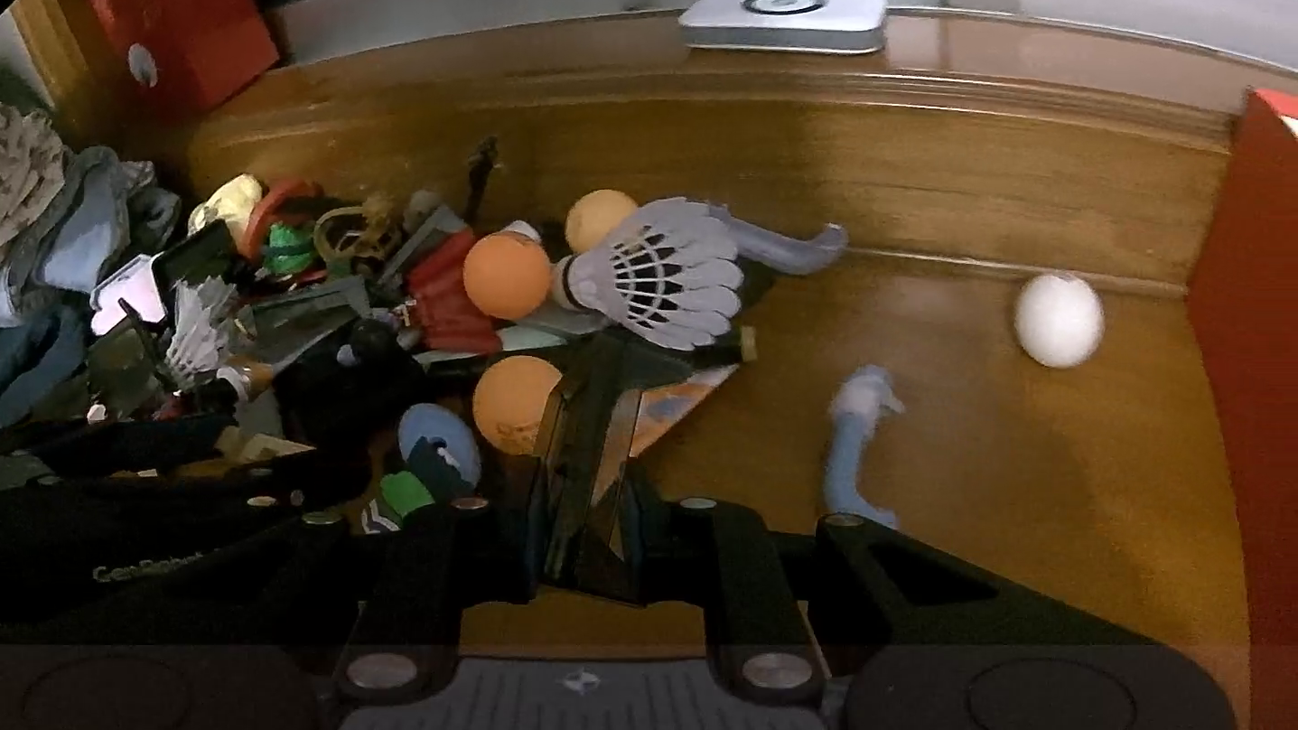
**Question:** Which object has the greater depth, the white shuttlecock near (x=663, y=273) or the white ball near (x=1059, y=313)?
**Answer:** As for the white shuttlecock near (x=663, y=273) and the white ball near (x=1059, y=313), the farther away is the white shuttlecock.

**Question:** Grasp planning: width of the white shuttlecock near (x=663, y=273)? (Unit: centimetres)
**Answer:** Width-wise, the white shuttlecock near (x=663, y=273) comes in at 6.3cm.

